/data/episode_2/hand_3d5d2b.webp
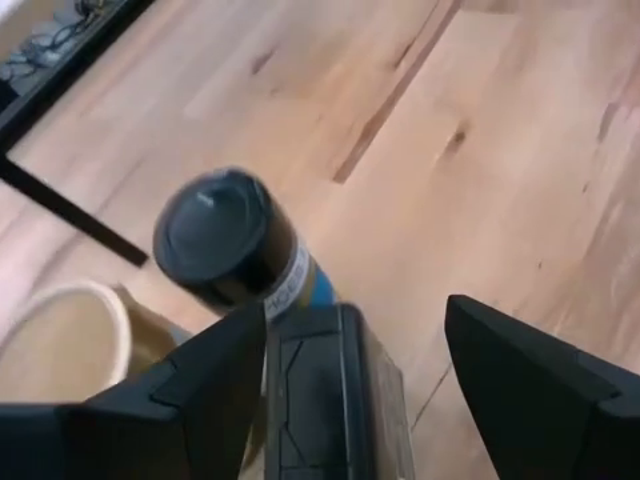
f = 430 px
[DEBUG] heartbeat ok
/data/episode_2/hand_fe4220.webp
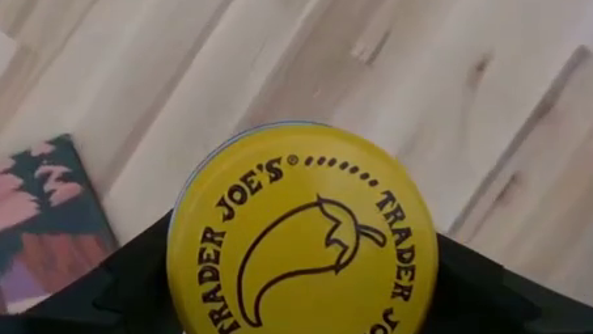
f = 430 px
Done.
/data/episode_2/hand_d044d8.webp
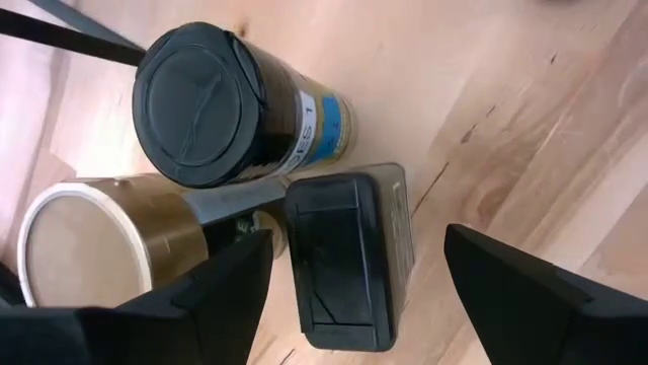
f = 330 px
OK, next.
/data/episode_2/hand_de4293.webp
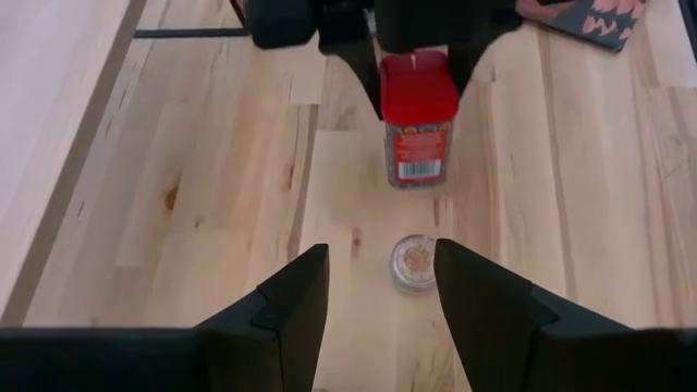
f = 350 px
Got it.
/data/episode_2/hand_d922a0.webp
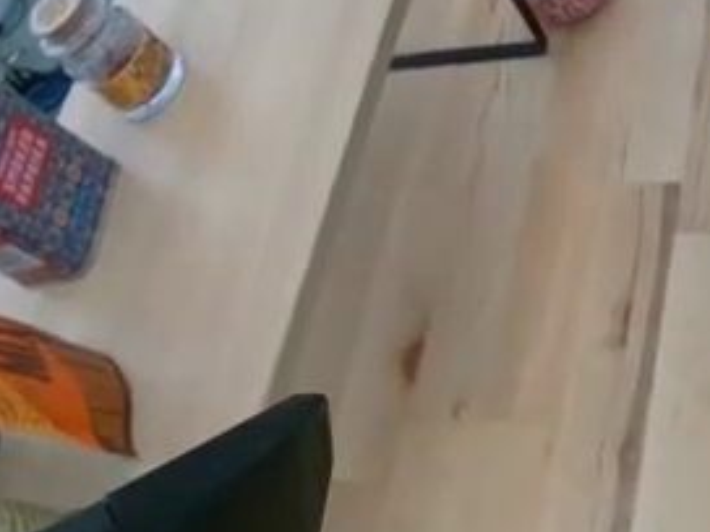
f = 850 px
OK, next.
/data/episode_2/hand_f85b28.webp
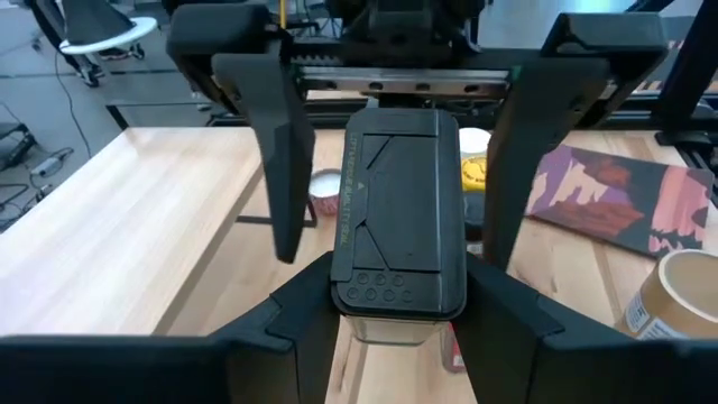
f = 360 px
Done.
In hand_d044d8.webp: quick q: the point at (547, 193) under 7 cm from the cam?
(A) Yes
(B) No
(B) No
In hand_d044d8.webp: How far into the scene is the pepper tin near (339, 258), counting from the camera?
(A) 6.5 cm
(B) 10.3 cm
(B) 10.3 cm
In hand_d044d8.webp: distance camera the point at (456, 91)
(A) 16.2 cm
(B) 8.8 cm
(A) 16.2 cm
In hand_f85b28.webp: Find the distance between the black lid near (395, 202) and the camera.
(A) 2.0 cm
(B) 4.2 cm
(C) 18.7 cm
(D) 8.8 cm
(D) 8.8 cm
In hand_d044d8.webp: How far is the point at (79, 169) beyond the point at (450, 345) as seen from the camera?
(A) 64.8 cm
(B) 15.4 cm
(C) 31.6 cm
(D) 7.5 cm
(D) 7.5 cm
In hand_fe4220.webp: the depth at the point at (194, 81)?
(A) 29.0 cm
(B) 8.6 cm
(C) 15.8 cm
(A) 29.0 cm
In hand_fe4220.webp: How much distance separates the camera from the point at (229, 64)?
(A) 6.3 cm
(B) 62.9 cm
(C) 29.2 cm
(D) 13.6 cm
(C) 29.2 cm
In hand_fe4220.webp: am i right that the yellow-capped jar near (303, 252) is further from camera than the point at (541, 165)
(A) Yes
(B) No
(B) No
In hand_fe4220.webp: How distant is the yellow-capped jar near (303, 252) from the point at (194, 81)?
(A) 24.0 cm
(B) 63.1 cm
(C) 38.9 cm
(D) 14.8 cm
(A) 24.0 cm
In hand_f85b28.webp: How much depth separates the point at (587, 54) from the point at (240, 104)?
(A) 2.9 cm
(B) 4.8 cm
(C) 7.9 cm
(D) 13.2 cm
(A) 2.9 cm
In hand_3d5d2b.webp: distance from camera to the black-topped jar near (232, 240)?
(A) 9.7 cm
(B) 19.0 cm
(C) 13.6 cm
(C) 13.6 cm
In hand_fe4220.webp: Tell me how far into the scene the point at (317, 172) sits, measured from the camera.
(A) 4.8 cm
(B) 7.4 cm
(B) 7.4 cm
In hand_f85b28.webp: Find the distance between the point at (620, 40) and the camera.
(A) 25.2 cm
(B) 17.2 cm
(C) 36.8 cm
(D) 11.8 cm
(D) 11.8 cm
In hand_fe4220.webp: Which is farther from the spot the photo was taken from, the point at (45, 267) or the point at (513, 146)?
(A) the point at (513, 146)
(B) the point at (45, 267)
(A) the point at (513, 146)
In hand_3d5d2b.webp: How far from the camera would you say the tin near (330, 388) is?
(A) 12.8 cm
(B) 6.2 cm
(A) 12.8 cm
